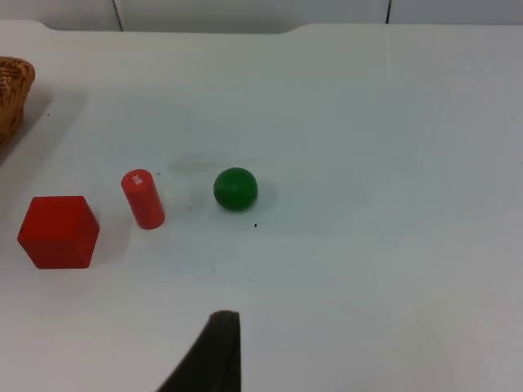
To help someone find the red cube near (59, 230), should I tell them to look left of the green ball near (234, 184) in the image? -> yes
Pushing the green ball near (234, 184) over toward the red cylinder near (139, 185): right or left, camera view? -> left
If a robot mixed up left and right and fetched what it thought was the right one of the red cylinder near (139, 185) and the red cube near (59, 230) in this image, which would it bring, the red cylinder near (139, 185) or the red cube near (59, 230)? -> the red cube
